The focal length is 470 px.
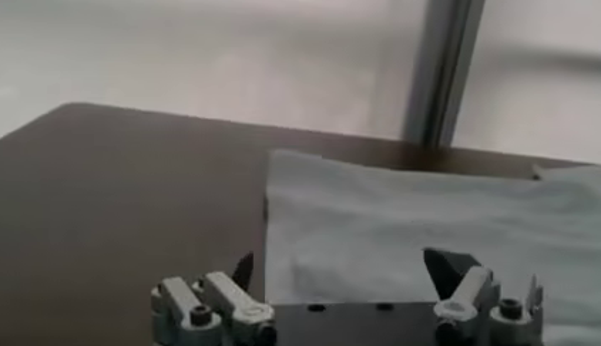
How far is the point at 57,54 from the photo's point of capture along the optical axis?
2.523 feet

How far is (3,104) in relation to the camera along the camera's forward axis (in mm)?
791

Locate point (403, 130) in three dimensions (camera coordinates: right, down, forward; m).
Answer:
(0.191, -0.079, 0.854)

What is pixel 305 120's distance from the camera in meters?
0.842

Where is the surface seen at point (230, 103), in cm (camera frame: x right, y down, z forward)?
(-12.2, -12.3, 82.2)

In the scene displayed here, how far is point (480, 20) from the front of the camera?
805 mm

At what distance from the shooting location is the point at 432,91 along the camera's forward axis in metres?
0.828

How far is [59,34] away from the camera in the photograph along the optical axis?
0.758m

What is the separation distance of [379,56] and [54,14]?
535 millimetres

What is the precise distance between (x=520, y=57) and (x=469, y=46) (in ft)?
0.336

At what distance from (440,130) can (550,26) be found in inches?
10.61

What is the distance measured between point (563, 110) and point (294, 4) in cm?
53.9

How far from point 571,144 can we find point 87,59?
889 mm

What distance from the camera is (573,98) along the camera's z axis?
846 mm

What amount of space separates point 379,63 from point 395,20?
0.077 m

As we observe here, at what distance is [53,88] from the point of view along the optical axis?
788 mm

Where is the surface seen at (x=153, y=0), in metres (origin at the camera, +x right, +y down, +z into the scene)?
(-0.237, -0.278, 0.752)

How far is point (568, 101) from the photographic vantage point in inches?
33.37
